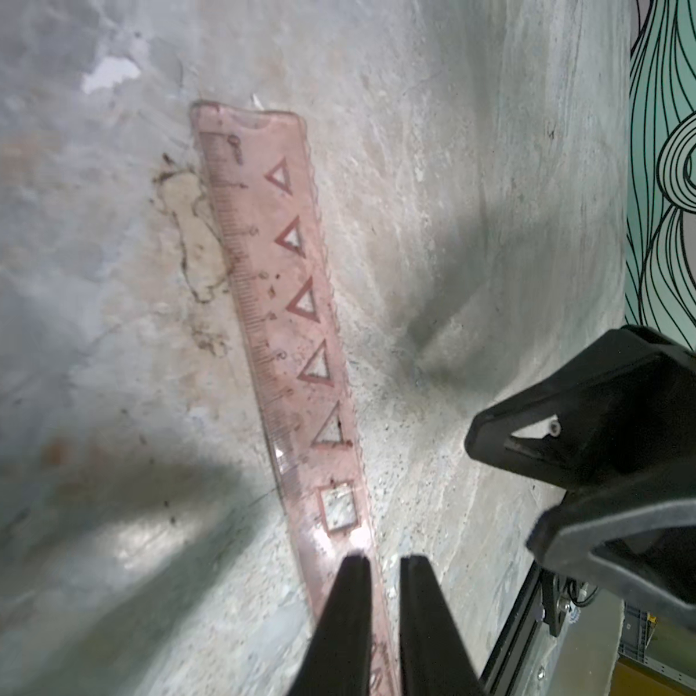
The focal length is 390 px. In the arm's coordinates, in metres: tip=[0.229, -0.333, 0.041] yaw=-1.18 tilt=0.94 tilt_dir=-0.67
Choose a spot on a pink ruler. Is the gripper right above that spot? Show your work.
Pink ruler: pixel (285, 303)
Spot straight below the gripper: (300, 530)
Offset right in the image: about -0.005 m
Offset up in the image: about 0.063 m
Image right, in the arm's axes = (cos(yaw), sin(yaw)) = (cos(-1.18), sin(-1.18)) = (0.381, -0.925)
Image up, in the arm's axes = (-sin(yaw), cos(yaw)) = (0.925, 0.381)
Move = offset right * image right + offset up * image up = -0.005 * (0.381, -0.925) + 0.063 * (0.925, 0.381) = (0.056, 0.029) m
New position = tip + move = (0.229, -0.333) + (0.056, 0.029) = (0.285, -0.304) m
Distance to move = sqrt(0.056^2 + 0.029^2) = 0.063 m
Lined up (within 0.02 m)? 0.063 >= 0.02, so no
